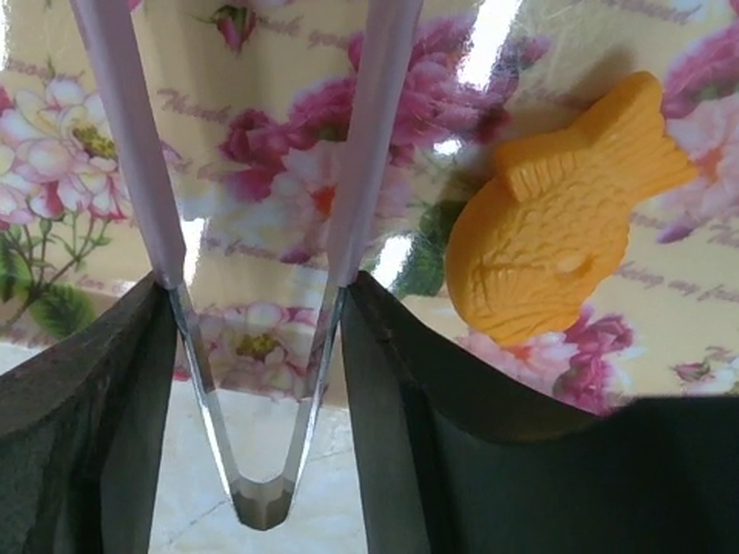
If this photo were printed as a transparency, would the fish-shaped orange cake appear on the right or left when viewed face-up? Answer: Right
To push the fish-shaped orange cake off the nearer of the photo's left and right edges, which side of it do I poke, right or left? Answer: Left
